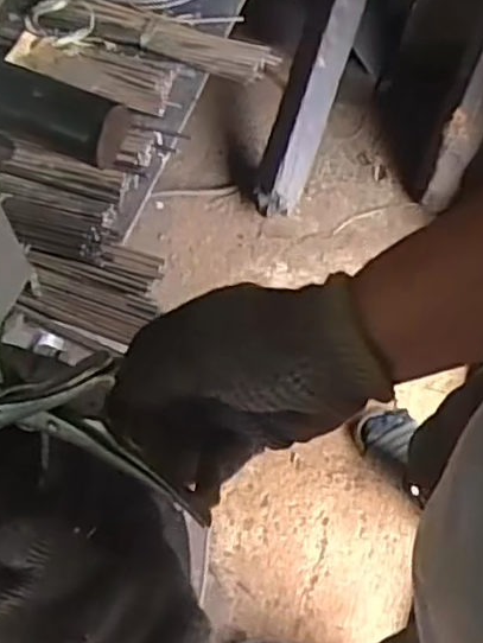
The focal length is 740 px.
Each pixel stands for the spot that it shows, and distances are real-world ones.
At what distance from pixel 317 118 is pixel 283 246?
242 mm

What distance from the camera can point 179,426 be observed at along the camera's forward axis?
381 mm

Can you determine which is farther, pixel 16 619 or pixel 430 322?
pixel 430 322

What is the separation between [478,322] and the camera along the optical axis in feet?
1.115

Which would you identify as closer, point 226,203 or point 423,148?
point 226,203

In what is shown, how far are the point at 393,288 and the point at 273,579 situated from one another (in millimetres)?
936

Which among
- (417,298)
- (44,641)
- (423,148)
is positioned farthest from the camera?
(423,148)

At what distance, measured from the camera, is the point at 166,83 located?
100.1 cm

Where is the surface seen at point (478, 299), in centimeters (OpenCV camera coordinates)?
(10.8, -1.0, 33.7)

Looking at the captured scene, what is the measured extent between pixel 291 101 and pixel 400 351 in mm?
1242

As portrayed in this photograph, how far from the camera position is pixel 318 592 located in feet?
3.857

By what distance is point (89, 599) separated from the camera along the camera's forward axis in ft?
0.920

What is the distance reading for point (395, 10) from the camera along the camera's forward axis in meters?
1.368

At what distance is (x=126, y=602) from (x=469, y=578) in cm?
13.7

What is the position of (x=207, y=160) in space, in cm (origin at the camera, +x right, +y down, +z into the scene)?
(-6.6, -30.8, 140.6)

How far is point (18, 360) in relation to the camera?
39.7 cm

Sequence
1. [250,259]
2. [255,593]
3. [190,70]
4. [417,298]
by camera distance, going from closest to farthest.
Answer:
[417,298]
[190,70]
[255,593]
[250,259]

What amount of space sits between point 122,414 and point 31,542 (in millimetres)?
106

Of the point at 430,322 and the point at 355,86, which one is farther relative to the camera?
the point at 355,86

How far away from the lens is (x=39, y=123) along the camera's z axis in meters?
0.367

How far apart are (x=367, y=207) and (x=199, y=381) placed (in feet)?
3.773

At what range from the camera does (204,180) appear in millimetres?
1403

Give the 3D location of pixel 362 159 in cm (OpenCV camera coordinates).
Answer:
(24.3, -32.6, 148.4)
